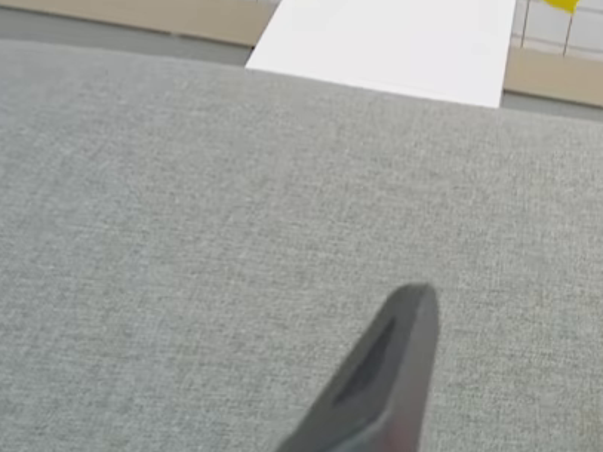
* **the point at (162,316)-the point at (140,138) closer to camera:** the point at (162,316)
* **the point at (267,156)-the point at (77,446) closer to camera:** the point at (77,446)
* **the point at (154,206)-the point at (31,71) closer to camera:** the point at (154,206)
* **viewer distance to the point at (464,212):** 258 millimetres
